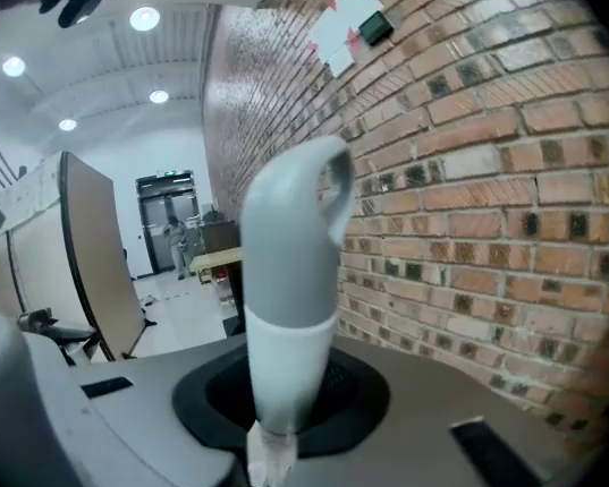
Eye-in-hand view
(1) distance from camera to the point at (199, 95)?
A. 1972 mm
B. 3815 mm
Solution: B
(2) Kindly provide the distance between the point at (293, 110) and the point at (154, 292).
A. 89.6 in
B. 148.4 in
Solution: B
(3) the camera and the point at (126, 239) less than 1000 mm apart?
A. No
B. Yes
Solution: A
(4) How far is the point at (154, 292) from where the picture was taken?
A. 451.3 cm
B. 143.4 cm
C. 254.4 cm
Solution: C
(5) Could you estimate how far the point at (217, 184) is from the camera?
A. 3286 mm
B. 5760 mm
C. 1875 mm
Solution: A
